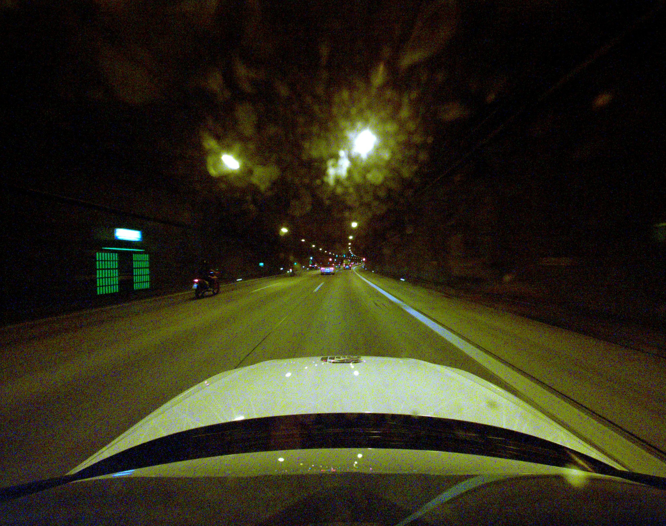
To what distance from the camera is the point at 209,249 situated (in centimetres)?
1945

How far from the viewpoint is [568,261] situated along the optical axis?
6426 mm

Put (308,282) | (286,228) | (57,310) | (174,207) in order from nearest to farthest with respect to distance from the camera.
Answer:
1. (57,310)
2. (174,207)
3. (308,282)
4. (286,228)

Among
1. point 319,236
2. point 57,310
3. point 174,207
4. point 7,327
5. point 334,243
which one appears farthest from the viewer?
point 334,243

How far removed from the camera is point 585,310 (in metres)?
6.07

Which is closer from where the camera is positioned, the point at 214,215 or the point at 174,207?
the point at 174,207

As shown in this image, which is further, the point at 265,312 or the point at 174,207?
the point at 174,207

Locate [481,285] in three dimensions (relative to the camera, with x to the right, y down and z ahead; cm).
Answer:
(606, 98, 1049)

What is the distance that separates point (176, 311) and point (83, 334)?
2687mm

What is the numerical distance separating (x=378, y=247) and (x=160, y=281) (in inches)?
1238

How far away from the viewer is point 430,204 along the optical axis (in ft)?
52.2

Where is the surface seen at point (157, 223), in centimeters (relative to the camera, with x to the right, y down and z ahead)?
(-1013, -212, 1400)

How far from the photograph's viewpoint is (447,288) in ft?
41.8

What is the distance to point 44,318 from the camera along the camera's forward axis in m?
7.46

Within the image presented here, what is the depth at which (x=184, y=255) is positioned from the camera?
16.3 meters

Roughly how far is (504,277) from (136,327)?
11.5 m

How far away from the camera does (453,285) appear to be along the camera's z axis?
43.2 ft

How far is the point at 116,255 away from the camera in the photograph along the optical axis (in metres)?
11.5

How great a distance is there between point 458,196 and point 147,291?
651 inches

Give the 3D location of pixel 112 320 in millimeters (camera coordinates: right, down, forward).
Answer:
(-6338, 1647, 7027)

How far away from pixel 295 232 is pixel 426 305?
20.3 meters

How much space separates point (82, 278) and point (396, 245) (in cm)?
2333
